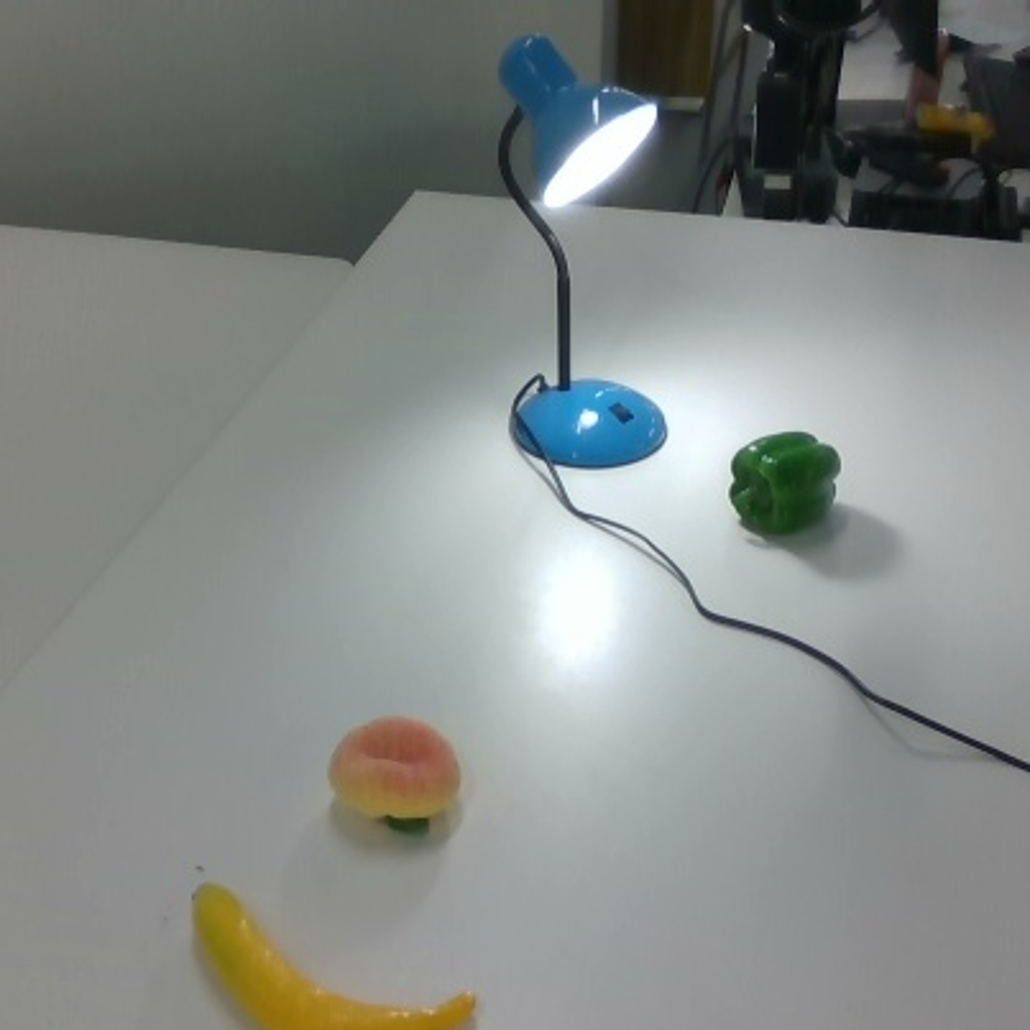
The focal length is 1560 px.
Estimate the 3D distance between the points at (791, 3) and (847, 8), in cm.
3.5
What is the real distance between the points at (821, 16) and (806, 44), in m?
0.02
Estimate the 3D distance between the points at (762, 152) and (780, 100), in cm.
3.3
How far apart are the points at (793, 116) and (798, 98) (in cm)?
1.1
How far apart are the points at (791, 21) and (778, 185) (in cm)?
10.0
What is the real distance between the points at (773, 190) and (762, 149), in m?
0.04
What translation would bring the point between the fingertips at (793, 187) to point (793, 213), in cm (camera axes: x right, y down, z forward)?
-1.0, 2.8, -4.0
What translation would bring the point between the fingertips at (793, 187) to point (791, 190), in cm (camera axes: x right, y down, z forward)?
-1.4, 1.6, -5.2
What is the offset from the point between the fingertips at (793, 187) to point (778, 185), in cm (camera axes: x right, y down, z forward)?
-2.3, 1.3, -5.4
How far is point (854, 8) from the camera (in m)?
0.95
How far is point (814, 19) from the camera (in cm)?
94.8
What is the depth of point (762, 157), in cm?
97.5
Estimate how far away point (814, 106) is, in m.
0.98
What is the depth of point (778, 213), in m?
1.01
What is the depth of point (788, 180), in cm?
99.7
